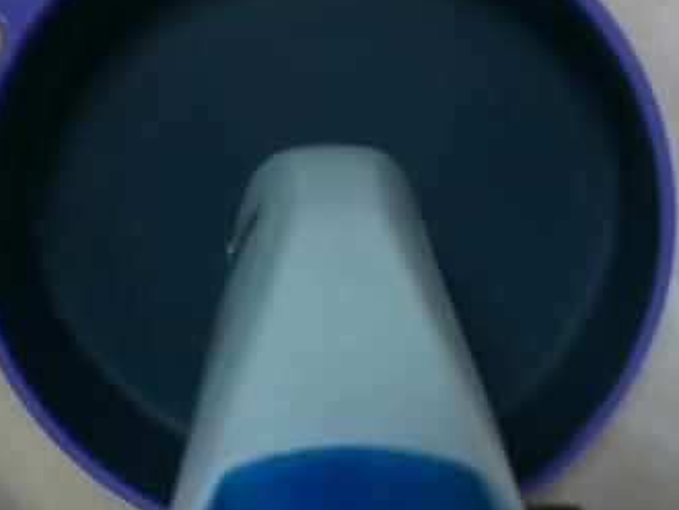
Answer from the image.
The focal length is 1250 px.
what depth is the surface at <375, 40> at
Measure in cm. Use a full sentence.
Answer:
The surface at <375, 40> lies at roughly 27.6 cm from the camera.
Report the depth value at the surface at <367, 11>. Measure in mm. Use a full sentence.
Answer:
The camera is separated from the surface at <367, 11> by 274 mm.
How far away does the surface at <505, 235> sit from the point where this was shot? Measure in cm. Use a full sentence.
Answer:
The surface at <505, 235> lies at roughly 28.5 cm from the camera.
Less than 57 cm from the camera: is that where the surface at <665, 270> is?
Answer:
yep
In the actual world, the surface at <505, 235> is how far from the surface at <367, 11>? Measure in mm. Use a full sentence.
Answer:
Taking depth into account, the surface at <505, 235> and the surface at <367, 11> are 59 mm apart.
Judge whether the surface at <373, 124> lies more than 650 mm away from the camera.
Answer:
nope
